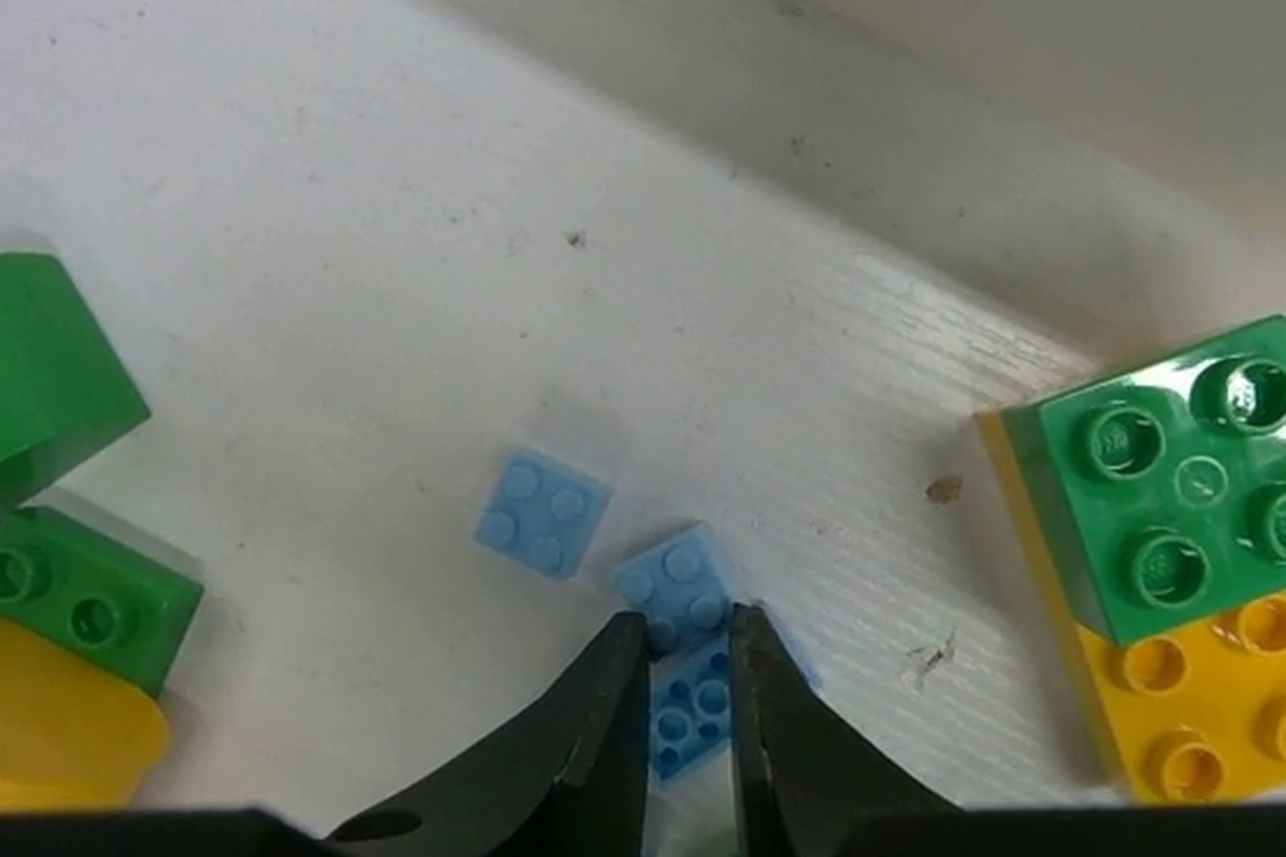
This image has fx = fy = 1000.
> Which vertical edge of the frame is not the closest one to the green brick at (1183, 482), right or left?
Left
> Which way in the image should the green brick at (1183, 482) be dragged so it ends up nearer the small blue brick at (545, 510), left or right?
Left
